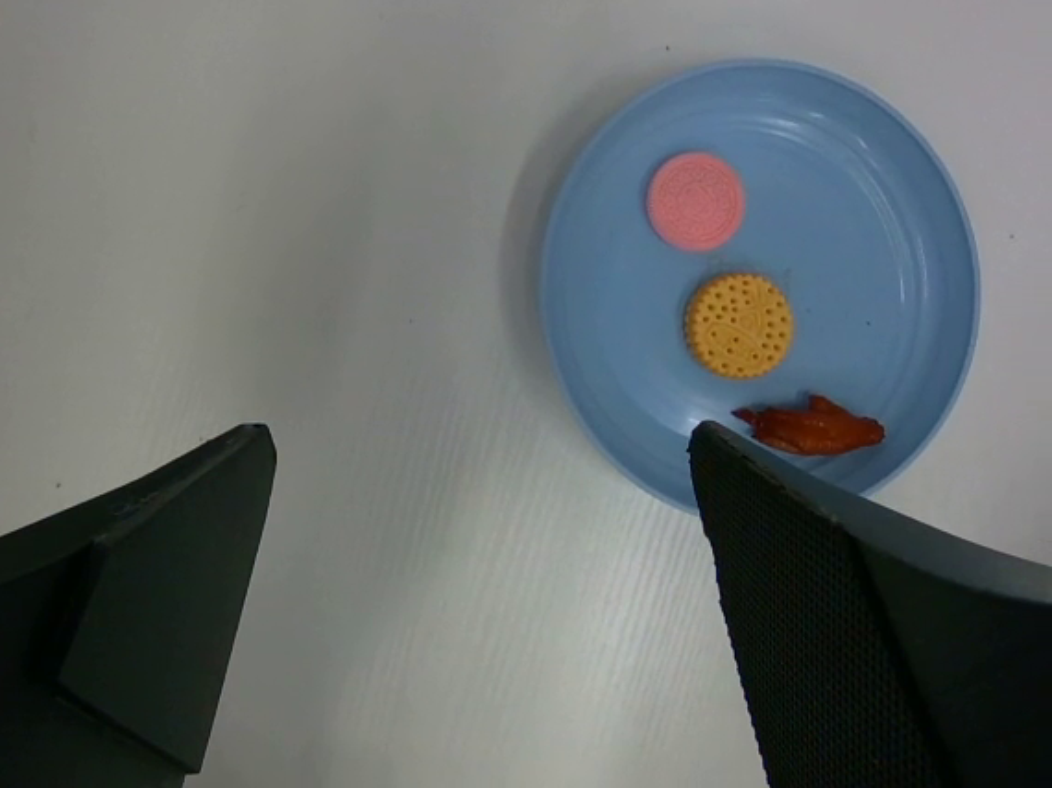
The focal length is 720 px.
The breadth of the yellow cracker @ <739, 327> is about 5 centimeters.
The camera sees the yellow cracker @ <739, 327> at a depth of 32 centimeters.
